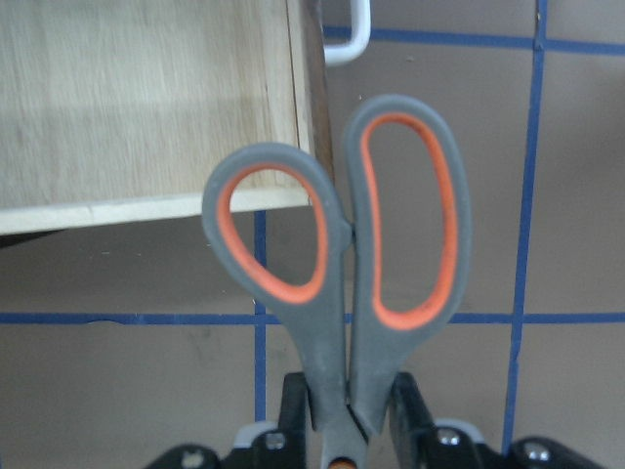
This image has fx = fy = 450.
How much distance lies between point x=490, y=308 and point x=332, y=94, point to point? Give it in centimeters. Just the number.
24.1

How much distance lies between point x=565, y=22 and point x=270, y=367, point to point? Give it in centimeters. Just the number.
39.7

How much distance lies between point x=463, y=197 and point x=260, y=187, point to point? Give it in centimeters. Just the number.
14.0

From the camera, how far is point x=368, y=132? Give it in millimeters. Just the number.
140

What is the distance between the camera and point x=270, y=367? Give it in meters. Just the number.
0.413

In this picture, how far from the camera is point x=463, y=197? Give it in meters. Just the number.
0.310

